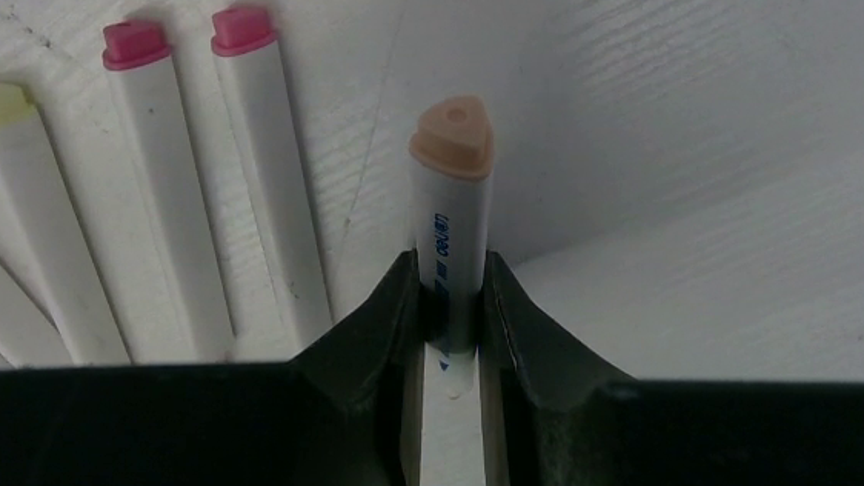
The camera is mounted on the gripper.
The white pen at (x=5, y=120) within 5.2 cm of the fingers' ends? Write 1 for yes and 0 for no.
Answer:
0
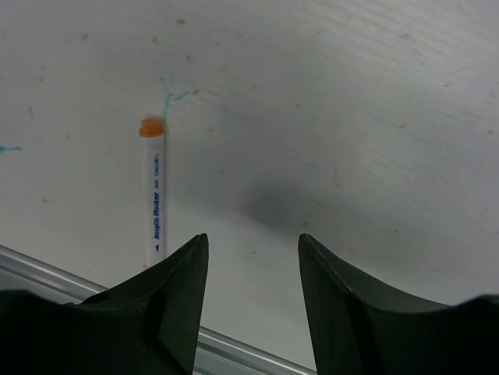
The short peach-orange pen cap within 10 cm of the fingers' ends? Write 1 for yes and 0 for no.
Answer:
1
